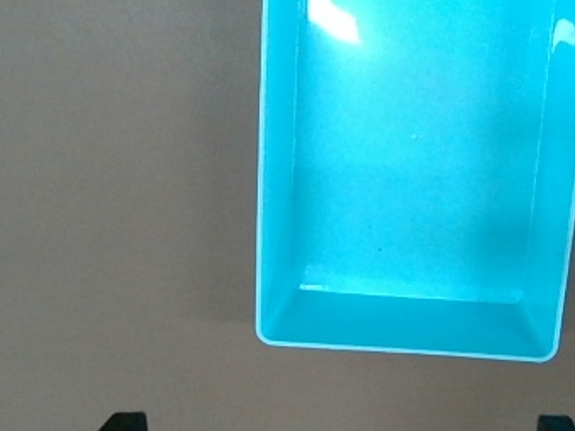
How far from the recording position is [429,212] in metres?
0.590

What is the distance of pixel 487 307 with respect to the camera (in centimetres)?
58.9

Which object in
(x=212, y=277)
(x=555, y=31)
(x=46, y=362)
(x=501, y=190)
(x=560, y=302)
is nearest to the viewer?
(x=560, y=302)

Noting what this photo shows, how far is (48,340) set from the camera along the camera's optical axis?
2.224 ft

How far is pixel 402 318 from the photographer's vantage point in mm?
571

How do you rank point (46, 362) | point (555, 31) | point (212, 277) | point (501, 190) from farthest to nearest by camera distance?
point (46, 362) > point (212, 277) > point (501, 190) > point (555, 31)

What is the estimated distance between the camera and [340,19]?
0.565m

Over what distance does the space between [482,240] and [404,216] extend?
0.247 feet

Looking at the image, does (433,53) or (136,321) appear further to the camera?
(136,321)

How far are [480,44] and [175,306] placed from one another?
1.220 ft

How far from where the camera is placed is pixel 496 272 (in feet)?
1.944

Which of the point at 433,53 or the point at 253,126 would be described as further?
the point at 253,126

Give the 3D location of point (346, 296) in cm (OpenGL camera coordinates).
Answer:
(5.7, -7.5, -61.6)

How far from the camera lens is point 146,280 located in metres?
0.648

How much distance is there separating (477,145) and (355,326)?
19.3 cm

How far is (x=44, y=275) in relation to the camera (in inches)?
26.09

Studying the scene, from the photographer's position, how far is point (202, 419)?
673mm

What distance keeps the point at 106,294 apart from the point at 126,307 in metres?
0.023

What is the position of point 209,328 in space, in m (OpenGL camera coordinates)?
(-0.072, -0.108, -0.650)

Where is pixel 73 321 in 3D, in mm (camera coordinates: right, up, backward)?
(-202, -102, -669)

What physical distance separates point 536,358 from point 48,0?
51.3 cm

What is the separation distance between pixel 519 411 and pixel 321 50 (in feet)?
1.288

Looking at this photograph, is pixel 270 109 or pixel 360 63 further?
pixel 360 63
